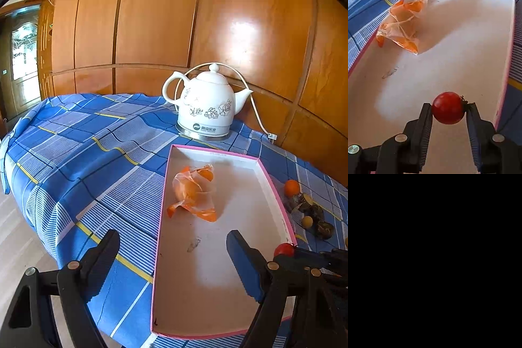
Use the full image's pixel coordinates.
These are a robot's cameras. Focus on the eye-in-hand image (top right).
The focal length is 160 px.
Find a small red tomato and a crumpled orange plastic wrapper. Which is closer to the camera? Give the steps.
Small red tomato: at (448, 111), depth: about 10.8 cm
Crumpled orange plastic wrapper: at (401, 25), depth: about 19.1 cm
Comparison: 10.8 < 19.1
Closer: small red tomato
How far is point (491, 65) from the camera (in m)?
0.180
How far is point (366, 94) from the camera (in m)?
0.190
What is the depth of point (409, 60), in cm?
20.8
